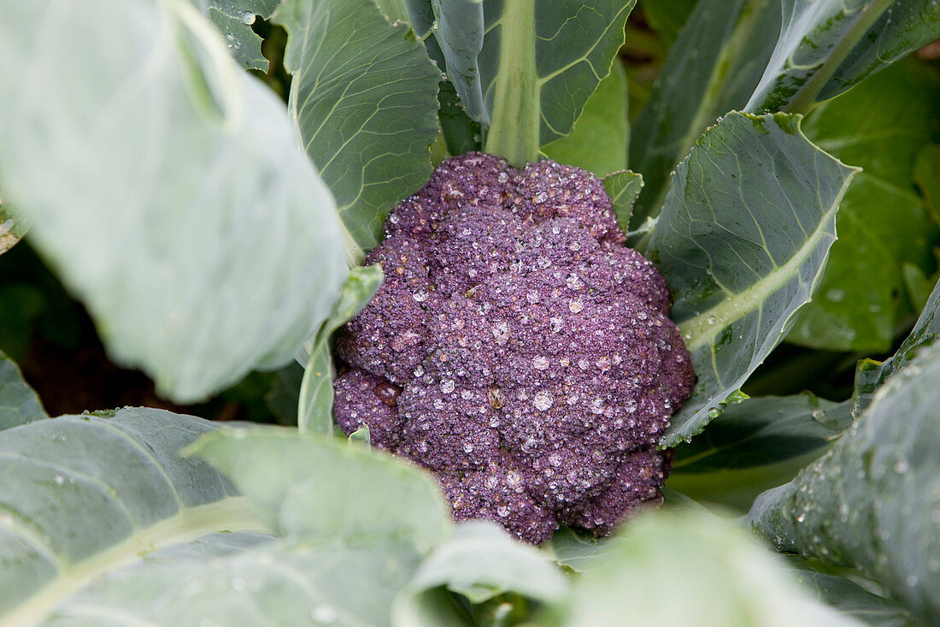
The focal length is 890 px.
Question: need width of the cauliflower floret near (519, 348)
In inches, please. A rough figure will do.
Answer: Around 5 inches, I'd say.

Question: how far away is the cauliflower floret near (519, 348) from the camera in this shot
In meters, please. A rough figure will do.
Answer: Maybe 0.33 meters.

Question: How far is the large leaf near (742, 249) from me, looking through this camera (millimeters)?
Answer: That's 342 millimeters.

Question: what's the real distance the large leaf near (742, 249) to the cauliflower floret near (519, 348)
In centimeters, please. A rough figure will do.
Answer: The distance is about 9 centimeters.

